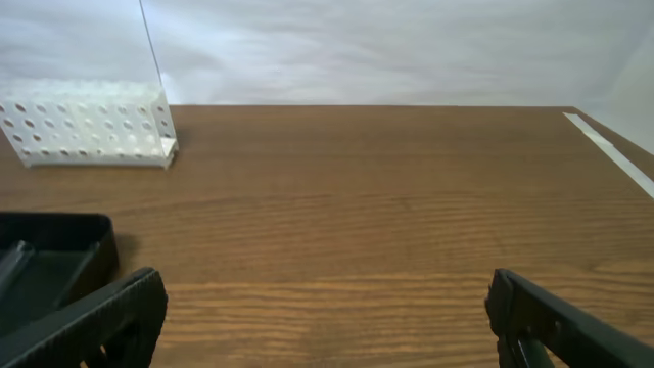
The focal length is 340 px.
Given pixel (x=531, y=110) and the tray at (x=51, y=255), return the one closer to the camera.
Answer: The tray at (x=51, y=255) is closer to the camera.
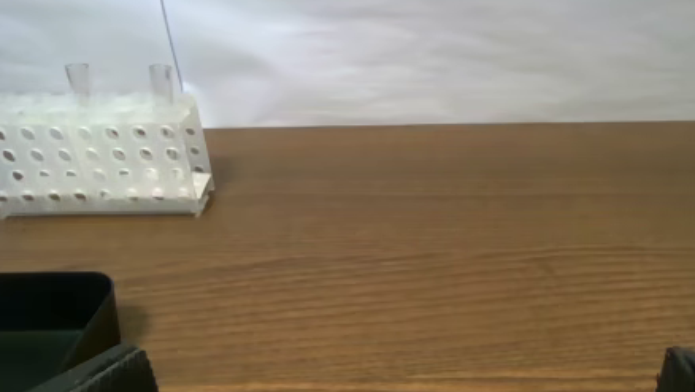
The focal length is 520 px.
Given pixel (x=215, y=207) and pixel (x=362, y=346), return the one closer to the camera.
Answer: Pixel (x=362, y=346) is closer to the camera.
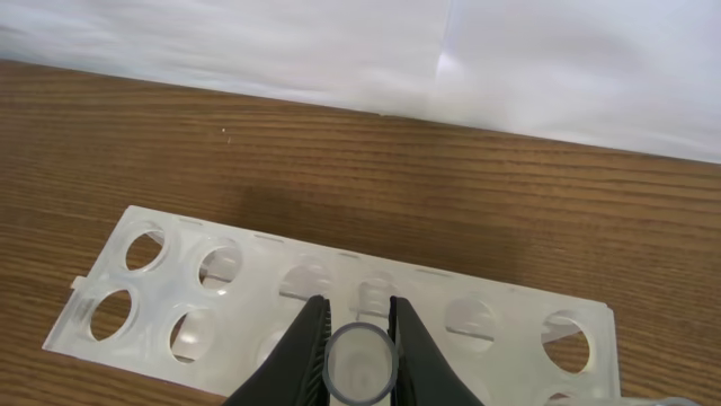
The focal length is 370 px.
Given pixel (x=355, y=282) and pixel (x=53, y=211), return the one closer to the camera.
Answer: Pixel (x=355, y=282) is closer to the camera.
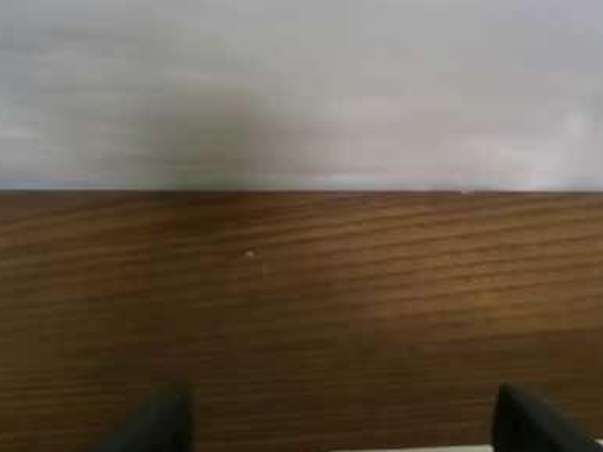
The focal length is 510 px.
Given pixel (x=240, y=64) and pixel (x=154, y=135), return the one closer to the camera.
Answer: Pixel (x=240, y=64) is closer to the camera.
